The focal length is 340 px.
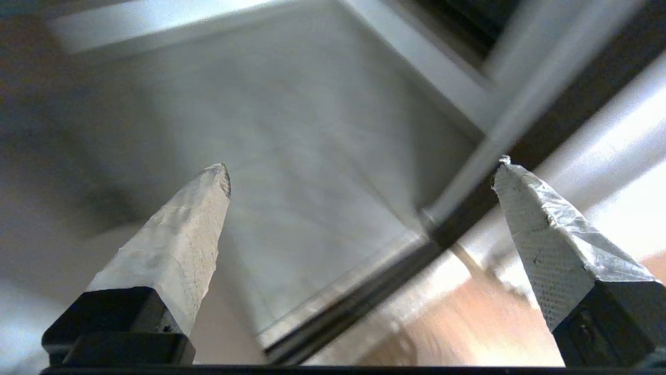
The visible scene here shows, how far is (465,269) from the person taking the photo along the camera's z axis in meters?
1.205

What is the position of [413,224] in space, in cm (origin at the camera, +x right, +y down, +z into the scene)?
(31.3, 12.6, 131.5)

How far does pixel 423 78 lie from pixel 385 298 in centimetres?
108.0

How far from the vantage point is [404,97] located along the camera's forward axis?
63.24 inches

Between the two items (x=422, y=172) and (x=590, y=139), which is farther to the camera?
(x=422, y=172)

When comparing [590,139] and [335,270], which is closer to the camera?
[590,139]

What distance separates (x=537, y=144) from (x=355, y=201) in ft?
2.275

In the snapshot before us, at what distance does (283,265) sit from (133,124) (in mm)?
832

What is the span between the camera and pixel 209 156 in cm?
132.6

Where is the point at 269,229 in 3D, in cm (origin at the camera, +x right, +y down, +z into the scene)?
(-23.2, 13.6, 123.9)

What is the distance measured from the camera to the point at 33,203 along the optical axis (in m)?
1.153

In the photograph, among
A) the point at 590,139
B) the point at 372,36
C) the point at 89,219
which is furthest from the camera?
the point at 372,36

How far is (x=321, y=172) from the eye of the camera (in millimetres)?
1368

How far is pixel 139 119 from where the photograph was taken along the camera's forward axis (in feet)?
4.458

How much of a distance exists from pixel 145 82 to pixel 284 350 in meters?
1.228

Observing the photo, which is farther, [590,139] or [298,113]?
[298,113]

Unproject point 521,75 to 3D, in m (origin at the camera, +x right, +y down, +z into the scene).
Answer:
(0.705, -0.437, 1.257)

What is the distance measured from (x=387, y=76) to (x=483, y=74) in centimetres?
44.9

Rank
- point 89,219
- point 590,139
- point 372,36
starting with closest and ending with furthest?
point 590,139, point 89,219, point 372,36

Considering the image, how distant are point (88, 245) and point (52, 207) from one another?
0.199 meters

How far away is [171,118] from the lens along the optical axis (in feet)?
4.539

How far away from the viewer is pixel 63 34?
1366mm

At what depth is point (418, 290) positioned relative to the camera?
1150 millimetres
